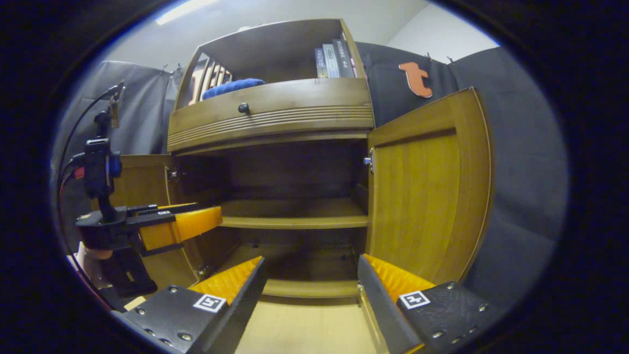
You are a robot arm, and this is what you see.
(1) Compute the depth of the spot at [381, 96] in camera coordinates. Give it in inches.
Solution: 30.2 inches
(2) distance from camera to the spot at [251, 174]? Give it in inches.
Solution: 27.5 inches
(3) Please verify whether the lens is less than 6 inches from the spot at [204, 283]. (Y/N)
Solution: Y
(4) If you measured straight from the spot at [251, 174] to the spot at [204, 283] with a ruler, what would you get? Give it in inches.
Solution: 25.9 inches
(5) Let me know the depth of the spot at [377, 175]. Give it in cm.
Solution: 31.0 centimetres
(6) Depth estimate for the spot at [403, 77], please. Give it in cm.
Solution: 73.0 centimetres
